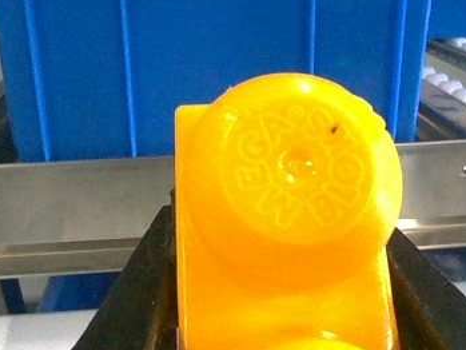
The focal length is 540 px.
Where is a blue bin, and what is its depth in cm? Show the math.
Location: (219, 30)
Endpoints: (0, 55), (427, 39)
Span in pixels = √((427 − 0)² + (55 − 39)²) = 427 px
Physical span ≈ 31.6 cm
Depth = focal length × physical span / span in pixels = 540 × 31.6 / 427 = 40.0 cm
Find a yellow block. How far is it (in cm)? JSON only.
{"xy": [293, 242], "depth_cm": 6.6}
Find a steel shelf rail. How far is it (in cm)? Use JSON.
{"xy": [99, 199], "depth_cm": 42.2}
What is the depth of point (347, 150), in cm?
6.9
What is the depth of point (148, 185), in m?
0.42
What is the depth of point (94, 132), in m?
0.41
